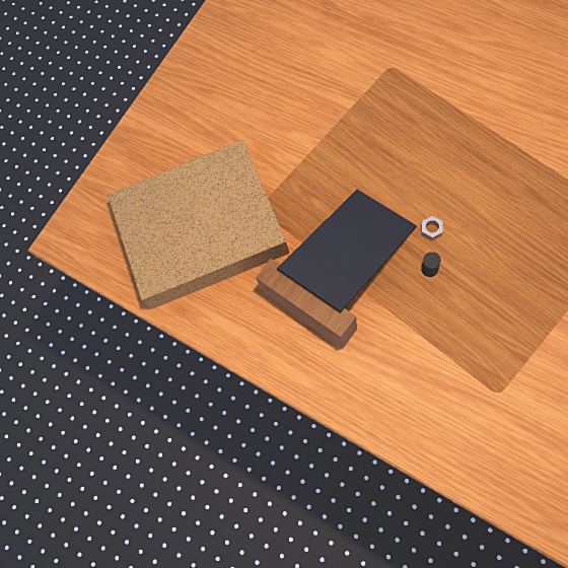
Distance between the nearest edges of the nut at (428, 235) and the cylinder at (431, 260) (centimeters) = 2.7
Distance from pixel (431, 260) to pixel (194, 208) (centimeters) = 30.7
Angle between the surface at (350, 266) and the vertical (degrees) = 68
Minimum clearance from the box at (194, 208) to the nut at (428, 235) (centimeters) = 17.0
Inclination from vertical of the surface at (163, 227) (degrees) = 90
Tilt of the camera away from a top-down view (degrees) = 19
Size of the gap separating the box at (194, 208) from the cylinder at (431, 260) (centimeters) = 16.9
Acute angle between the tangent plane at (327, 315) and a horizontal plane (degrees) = 0
